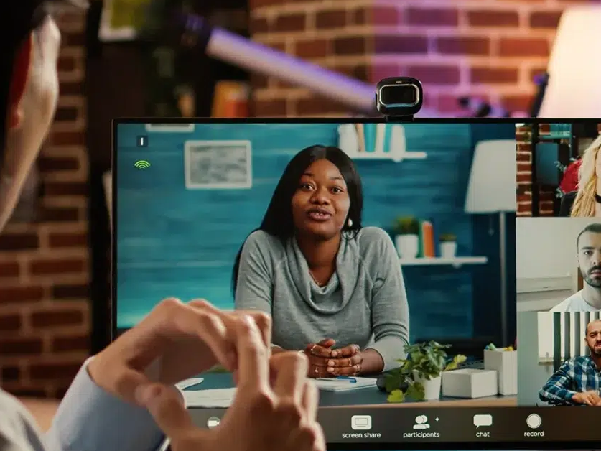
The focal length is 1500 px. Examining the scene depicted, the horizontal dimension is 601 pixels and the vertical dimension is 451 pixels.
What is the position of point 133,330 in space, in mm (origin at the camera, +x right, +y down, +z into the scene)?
(-143, 91, 1320)

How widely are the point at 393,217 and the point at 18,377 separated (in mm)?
3625

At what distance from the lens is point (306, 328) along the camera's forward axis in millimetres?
1546

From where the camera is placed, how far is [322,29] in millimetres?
3933

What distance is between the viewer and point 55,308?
16.5 ft

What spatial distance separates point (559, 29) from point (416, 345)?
210 centimetres

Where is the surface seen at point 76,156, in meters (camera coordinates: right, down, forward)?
(-0.72, -0.22, 5.00)

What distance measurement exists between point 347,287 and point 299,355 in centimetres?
55

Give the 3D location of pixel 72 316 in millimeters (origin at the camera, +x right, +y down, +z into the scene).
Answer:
(-749, 300, 5066)

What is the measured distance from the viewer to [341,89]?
374cm

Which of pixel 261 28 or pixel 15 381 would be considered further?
pixel 15 381

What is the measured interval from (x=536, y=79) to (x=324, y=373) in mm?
2275

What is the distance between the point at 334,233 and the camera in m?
1.56

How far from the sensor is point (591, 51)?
3.43m

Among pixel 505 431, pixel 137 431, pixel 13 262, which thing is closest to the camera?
pixel 137 431

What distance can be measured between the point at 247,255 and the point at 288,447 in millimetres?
634

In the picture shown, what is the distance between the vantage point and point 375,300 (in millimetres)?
1549

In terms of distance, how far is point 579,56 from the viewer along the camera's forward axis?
3437 millimetres

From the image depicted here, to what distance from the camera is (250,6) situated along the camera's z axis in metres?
4.43

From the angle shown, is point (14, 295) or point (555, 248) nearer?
point (555, 248)

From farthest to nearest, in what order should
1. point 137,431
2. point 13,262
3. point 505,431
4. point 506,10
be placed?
point 13,262, point 506,10, point 505,431, point 137,431

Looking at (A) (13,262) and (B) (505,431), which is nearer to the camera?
(B) (505,431)

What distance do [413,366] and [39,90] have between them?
0.73 meters
